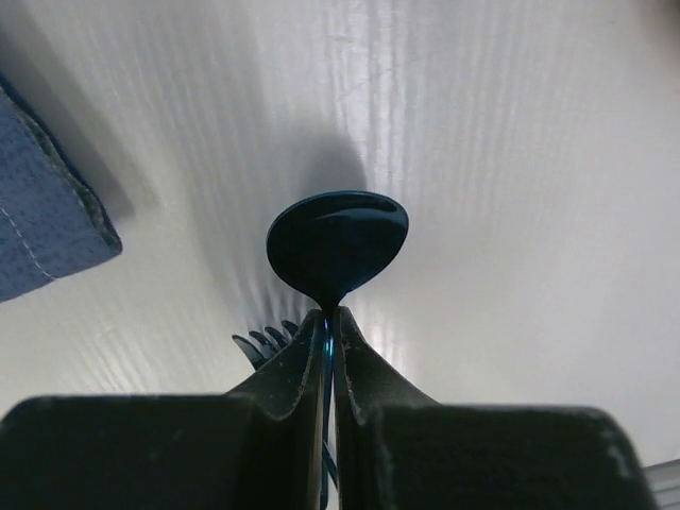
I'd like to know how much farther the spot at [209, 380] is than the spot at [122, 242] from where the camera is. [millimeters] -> 38 mm
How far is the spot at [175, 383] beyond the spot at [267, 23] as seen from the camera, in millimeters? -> 58 mm
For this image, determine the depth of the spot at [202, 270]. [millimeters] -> 136 mm
